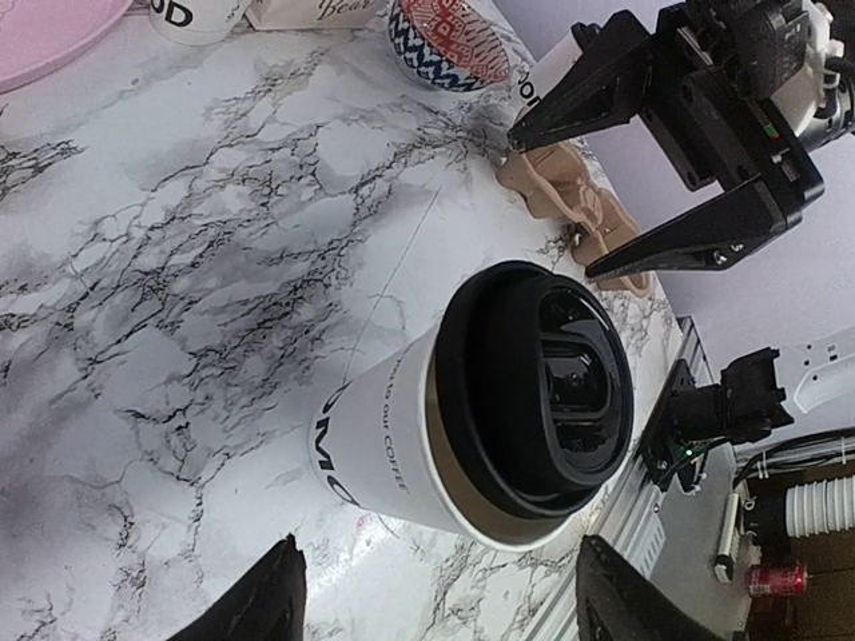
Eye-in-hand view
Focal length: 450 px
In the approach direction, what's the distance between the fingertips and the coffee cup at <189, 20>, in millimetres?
About 191 mm.
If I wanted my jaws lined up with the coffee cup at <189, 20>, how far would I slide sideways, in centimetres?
Left 14.7 cm.
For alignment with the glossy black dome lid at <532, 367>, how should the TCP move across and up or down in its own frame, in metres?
Right 0.024 m, then up 0.030 m.
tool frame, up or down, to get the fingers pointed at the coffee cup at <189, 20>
Up.
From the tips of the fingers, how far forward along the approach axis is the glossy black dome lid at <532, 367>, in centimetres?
About 3.7 cm.
